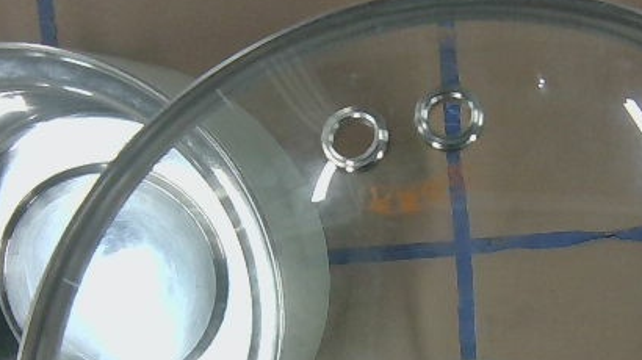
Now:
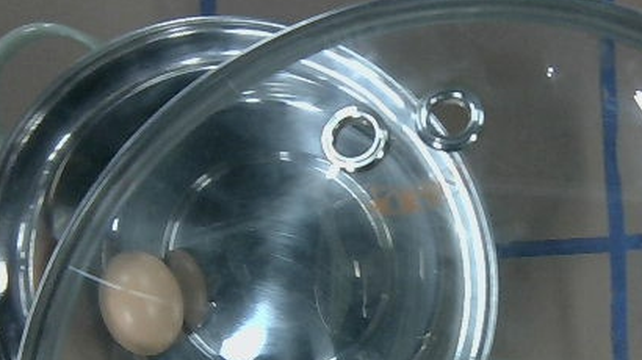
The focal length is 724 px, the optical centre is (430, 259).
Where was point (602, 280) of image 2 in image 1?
[448, 284]
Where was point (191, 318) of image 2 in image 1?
hidden
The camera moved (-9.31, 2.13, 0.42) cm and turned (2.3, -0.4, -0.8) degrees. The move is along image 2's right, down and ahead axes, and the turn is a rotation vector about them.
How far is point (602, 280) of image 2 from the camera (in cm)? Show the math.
In image 1: (448, 284)
Lens distortion: small
With the camera's turn undone = (448, 284) rotated by (-2.3, 0.4, 0.8) degrees = (453, 313)
Parallax in x = 453 - 602 = -149 px
Pixels from centre = 453 - 430 = 23 px
Depth = (focal length * move right - pixels from centre * move ahead) / parallax = (724 * (-9.31) - 23 * 0.42) / (-149) = (-6740.44 - 9.66) / (-149) = -6750.1 / (-149) = 45.3 cm
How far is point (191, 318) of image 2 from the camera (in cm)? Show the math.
In image 1: hidden, so can't triangulate
Estimated depth ≈ 41.0 cm
